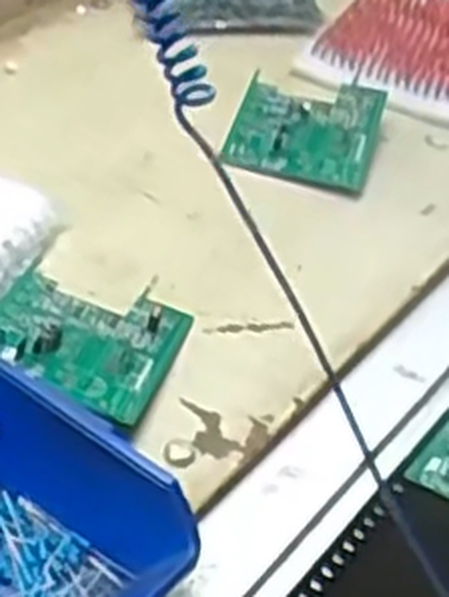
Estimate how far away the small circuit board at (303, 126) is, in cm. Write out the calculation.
Edge pixels: (237, 110), (377, 146)
Physical span ≈ 10.2 cm
Span in the image = √((377 - 237)² + (146 - 110)²) = 145 px
Focal length ≈ 1120 px
Depth = focal length · physical span / span in the image = 1120 · 10.2 / 145 = 78.8 cm
